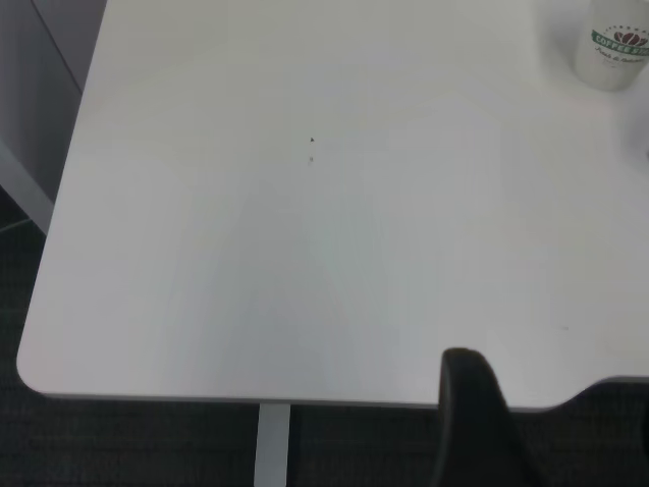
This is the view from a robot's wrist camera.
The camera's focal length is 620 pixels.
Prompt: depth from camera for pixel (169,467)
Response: Estimated at 136.5 cm.

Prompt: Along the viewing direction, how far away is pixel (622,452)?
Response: Looks like 134.6 cm.

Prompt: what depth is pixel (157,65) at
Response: 63.2 cm, roughly.

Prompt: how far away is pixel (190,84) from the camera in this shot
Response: I'd estimate 62.1 cm.

